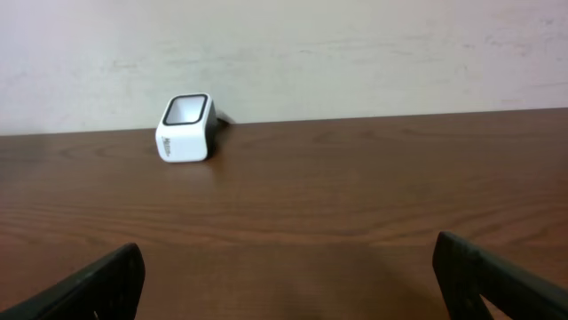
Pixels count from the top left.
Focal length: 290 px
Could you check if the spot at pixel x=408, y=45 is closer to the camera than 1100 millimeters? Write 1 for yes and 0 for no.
1
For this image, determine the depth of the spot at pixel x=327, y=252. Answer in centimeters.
30.9 centimeters
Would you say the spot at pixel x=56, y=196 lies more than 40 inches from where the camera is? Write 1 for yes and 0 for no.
0
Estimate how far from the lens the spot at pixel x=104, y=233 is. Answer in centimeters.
36.6 centimeters
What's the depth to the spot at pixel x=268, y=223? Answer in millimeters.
355 millimeters
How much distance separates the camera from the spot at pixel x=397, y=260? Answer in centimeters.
29.1 centimeters
